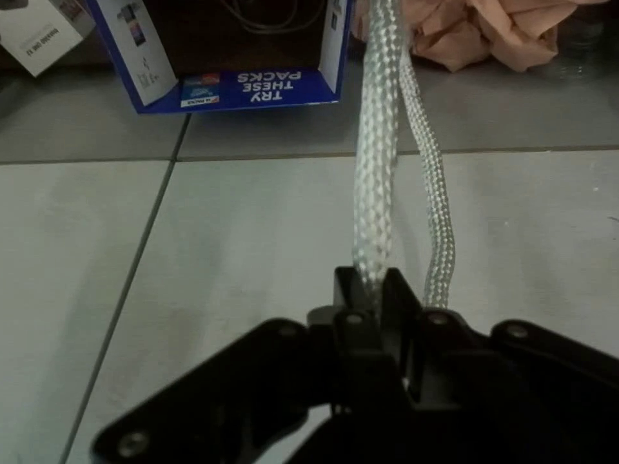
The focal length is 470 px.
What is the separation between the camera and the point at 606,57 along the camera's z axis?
69.1 cm

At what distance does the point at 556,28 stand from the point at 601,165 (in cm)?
22.1

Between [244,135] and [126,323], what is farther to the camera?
[244,135]

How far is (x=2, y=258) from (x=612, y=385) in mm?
537

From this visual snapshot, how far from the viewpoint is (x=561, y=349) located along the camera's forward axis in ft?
0.381

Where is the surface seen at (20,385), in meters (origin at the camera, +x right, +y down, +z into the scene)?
(-0.237, 0.125, 0.375)

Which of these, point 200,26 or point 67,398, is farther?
point 200,26

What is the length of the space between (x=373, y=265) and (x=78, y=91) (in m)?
0.721

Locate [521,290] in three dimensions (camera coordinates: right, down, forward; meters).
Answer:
(0.183, 0.051, 0.420)

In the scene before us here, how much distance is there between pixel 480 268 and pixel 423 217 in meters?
0.076

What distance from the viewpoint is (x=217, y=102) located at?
53.8 cm

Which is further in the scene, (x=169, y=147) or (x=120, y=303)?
(x=169, y=147)

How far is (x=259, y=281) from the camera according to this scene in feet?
1.442

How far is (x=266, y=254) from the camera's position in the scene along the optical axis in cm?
46.4

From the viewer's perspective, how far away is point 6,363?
39.0cm

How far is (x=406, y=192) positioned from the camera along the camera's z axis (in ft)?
1.699

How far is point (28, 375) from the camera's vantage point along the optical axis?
38.0cm
